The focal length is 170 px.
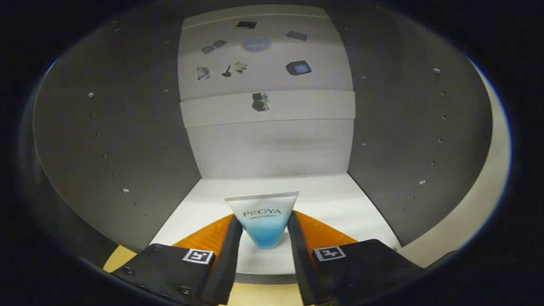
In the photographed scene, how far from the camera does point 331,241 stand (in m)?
0.09

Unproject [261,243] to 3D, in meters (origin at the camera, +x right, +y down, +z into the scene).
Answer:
(-0.009, 0.104, 0.148)

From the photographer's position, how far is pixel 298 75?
1.035ft

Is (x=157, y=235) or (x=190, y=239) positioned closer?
(x=190, y=239)

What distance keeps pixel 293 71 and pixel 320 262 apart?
35.6cm

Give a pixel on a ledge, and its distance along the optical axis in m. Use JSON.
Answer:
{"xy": [311, 106], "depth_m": 0.333}

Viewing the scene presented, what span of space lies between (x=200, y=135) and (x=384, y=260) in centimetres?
39.6

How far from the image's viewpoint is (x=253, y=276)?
0.463 ft

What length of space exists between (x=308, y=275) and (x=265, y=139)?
324mm

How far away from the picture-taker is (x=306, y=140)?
14.26 inches

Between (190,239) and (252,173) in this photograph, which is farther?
(252,173)

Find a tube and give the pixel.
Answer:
(263,218)

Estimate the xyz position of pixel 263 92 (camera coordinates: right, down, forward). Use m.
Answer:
(-0.016, -0.142, 0.330)

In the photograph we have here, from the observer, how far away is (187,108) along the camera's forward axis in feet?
1.11

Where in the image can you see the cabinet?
(98, 135)

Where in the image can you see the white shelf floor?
[327, 201]

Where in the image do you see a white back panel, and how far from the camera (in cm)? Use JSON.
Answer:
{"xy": [267, 145], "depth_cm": 37.1}

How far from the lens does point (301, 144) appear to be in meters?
0.37

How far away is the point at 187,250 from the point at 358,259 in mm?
94

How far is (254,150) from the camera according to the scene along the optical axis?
377mm

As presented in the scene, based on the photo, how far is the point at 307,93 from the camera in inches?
12.77

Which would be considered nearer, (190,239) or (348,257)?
(348,257)
